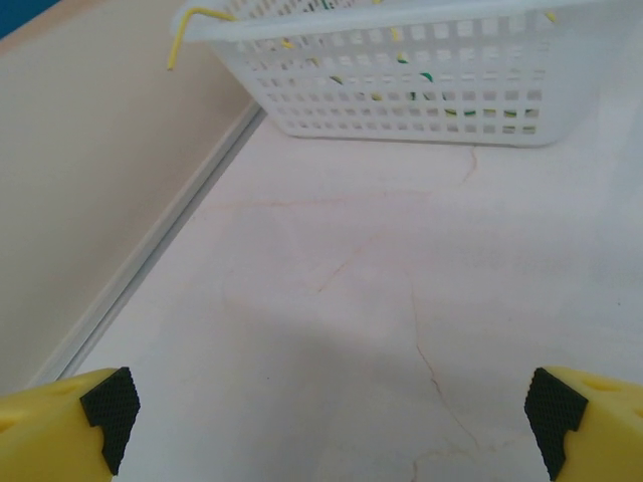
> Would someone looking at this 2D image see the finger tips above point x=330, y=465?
Yes.
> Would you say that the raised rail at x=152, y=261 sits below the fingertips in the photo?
No.
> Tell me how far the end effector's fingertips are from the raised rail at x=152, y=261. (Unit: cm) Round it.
21 cm.
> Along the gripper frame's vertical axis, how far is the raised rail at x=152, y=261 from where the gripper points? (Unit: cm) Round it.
Down 6 cm.
